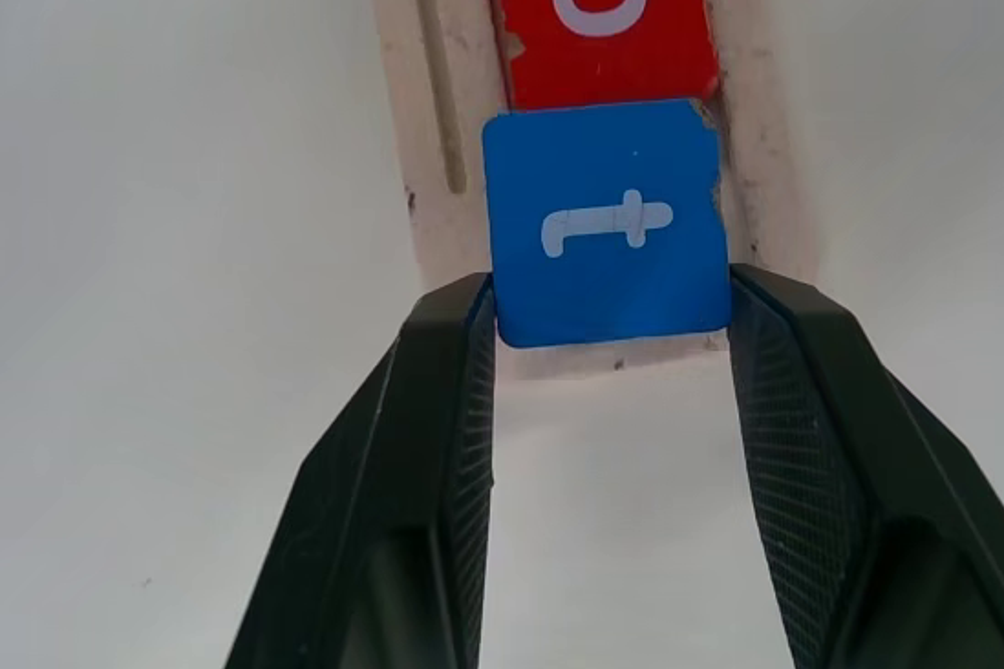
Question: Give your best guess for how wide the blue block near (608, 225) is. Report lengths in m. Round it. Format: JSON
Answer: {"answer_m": 0.03}

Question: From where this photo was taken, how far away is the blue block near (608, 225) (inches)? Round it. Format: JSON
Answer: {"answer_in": 4}

